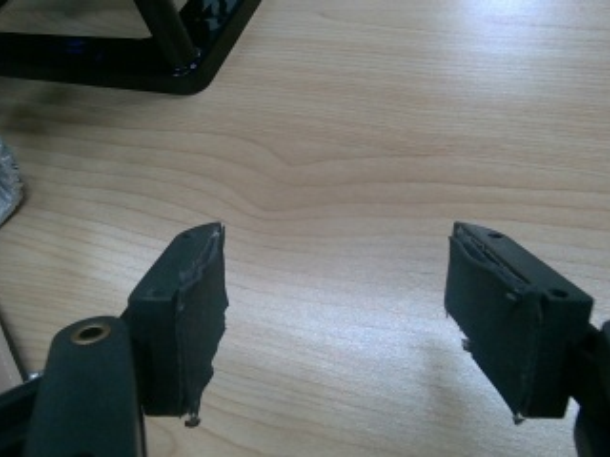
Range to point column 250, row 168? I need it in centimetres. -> 19 cm, roughly.
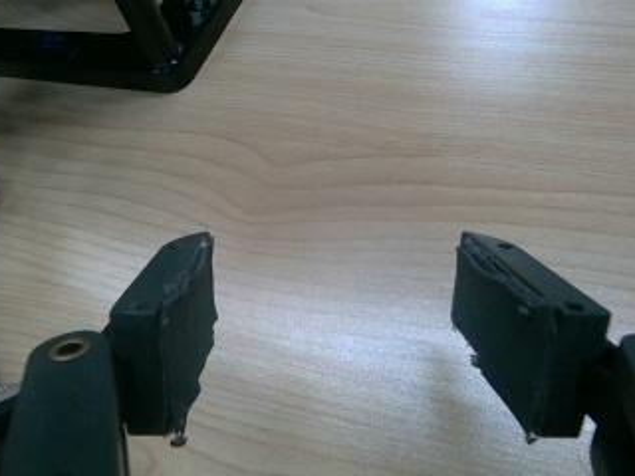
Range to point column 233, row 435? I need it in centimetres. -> 14 cm, roughly.
